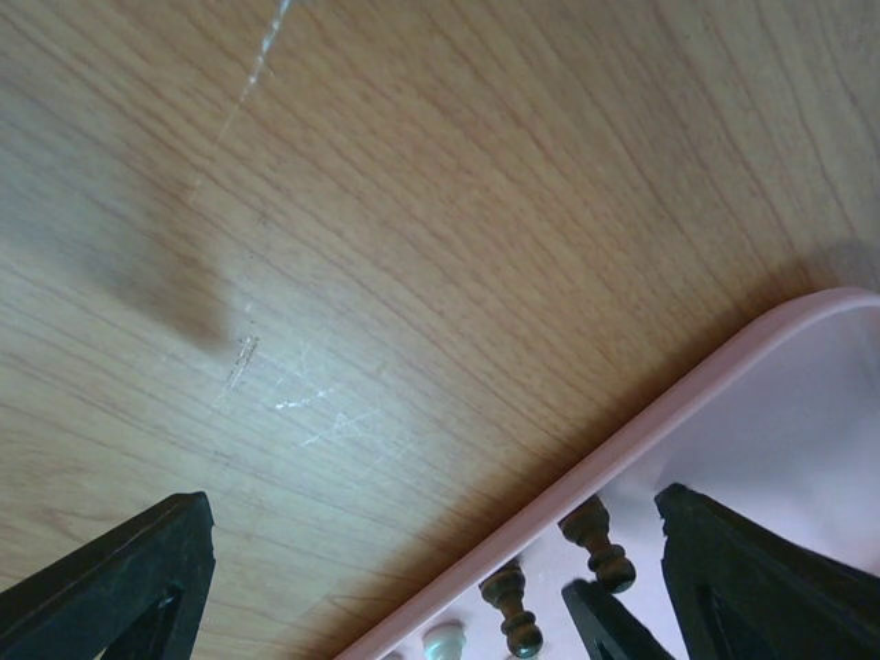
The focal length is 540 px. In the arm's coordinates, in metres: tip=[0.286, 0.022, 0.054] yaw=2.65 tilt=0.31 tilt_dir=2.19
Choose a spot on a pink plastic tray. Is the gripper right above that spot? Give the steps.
Pink plastic tray: at (767, 429)
Spot straight below the gripper: (389, 383)
Offset right in the picture: about 0.126 m
Offset up in the picture: about -0.044 m
Picture right, in the arm's axes = (cos(yaw), sin(yaw)) = (cos(2.65), sin(2.65)) = (-0.882, 0.472)
Picture up, in the arm's axes = (-sin(yaw), cos(yaw)) = (-0.472, -0.882)
Move = offset right * picture right + offset up * picture up = 0.126 * (-0.882, 0.472) + (-0.044) * (-0.472, -0.882) = (-0.090, 0.098) m
New position = tip + move = (0.286, 0.022) + (-0.090, 0.098) = (0.196, 0.120) m
Length of the move = sqrt((-0.090)^2 + 0.098^2) = 0.133 m
Lined up (within 0.02 m)? 0.133 >= 0.02, so no
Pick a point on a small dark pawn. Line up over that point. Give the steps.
Small dark pawn: at (502, 590)
Spot straight below the gripper: (389, 383)
Offset right in the picture: about 0.030 m
Offset up in the picture: about -0.082 m
Picture right, in the arm's axes = (cos(yaw), sin(yaw)) = (cos(2.65), sin(2.65)) = (-0.882, 0.472)
Picture up, in the arm's axes = (-sin(yaw), cos(yaw)) = (-0.472, -0.882)
Move = offset right * picture right + offset up * picture up = 0.030 * (-0.882, 0.472) + (-0.082) * (-0.472, -0.882) = (0.012, 0.086) m
New position = tip + move = (0.286, 0.022) + (0.012, 0.086) = (0.298, 0.108) m
Length of the move = sqrt(0.012^2 + 0.086^2) = 0.087 m
Already lined up (within 0.02 m)? 0.087 >= 0.02, so no
